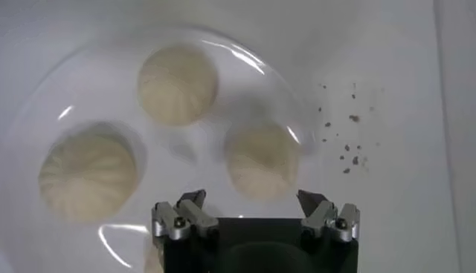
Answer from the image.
From the lens, the baozi is about 284 mm away.
In reality, the baozi is 86 mm wide.
